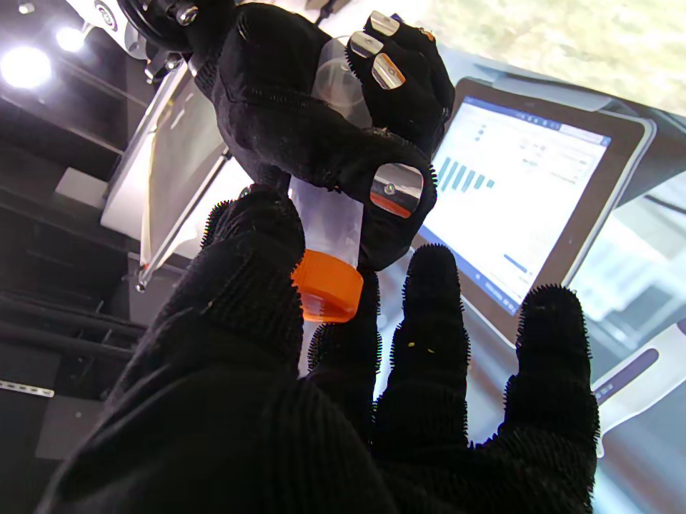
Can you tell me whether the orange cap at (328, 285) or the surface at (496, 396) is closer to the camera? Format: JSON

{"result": "orange cap at (328, 285)"}

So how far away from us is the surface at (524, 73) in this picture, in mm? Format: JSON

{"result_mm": 785}

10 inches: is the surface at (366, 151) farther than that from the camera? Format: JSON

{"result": false}

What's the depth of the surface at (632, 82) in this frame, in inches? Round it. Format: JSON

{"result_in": 18}

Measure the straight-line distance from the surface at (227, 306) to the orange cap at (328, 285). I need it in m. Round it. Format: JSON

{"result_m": 0.06}

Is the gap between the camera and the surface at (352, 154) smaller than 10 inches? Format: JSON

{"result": true}

